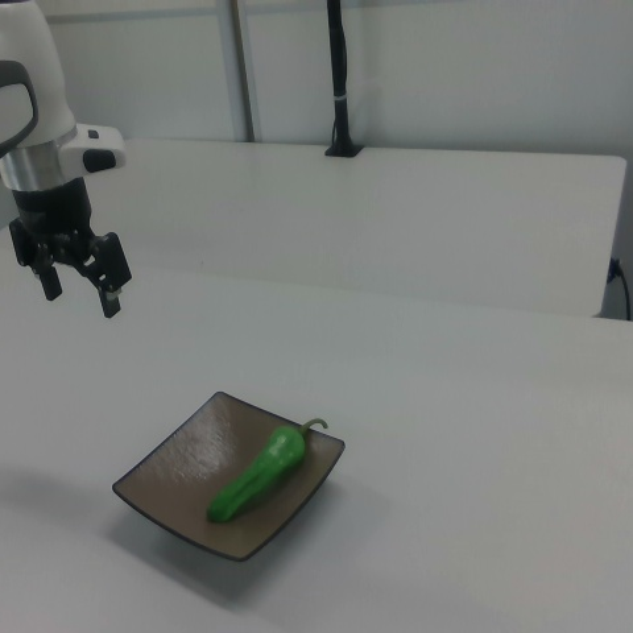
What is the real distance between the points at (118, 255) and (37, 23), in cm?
24.5
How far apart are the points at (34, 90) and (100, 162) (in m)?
0.10
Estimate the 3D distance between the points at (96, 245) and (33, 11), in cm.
23.6
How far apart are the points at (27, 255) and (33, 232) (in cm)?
8.9
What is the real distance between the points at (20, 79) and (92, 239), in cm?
19.4
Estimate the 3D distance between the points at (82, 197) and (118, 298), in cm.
12.3
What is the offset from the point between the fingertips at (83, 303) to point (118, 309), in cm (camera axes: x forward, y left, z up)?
-3.2, -4.5, -0.6
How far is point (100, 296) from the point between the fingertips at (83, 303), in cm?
5.6
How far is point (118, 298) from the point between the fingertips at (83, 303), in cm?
5.9
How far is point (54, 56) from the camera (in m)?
0.77
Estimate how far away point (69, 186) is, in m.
0.83
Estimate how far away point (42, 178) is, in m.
0.80
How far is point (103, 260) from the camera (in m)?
0.85
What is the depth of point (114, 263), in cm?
86.0
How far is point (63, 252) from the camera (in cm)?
86.9
